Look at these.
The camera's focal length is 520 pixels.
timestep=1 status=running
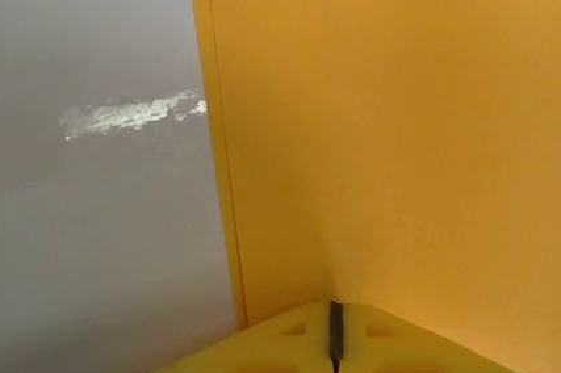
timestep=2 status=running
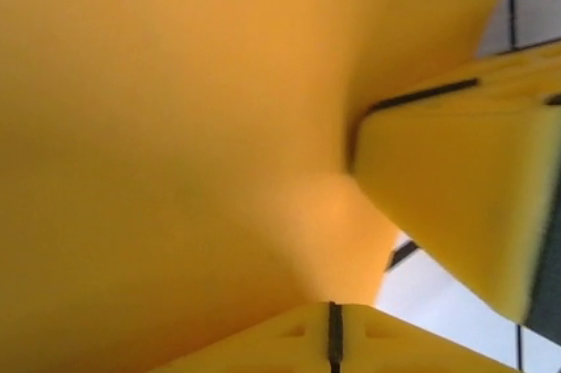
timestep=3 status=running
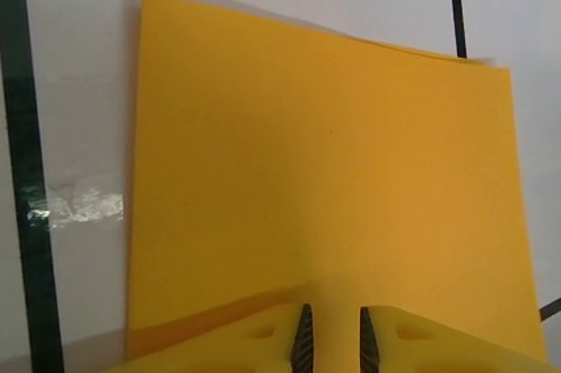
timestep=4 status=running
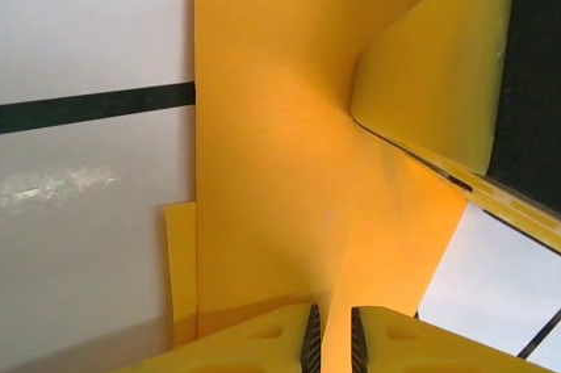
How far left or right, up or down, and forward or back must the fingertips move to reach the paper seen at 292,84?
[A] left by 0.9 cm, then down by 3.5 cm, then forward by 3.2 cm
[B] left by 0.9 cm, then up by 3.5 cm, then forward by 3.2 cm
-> B
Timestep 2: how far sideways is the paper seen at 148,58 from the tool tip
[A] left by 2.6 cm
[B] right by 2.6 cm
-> A
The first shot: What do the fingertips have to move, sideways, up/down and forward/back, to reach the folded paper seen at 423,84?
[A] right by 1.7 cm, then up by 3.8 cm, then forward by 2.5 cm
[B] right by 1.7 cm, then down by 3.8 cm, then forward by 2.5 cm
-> A
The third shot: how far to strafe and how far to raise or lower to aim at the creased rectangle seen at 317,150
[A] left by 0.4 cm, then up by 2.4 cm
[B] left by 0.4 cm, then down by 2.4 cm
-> A
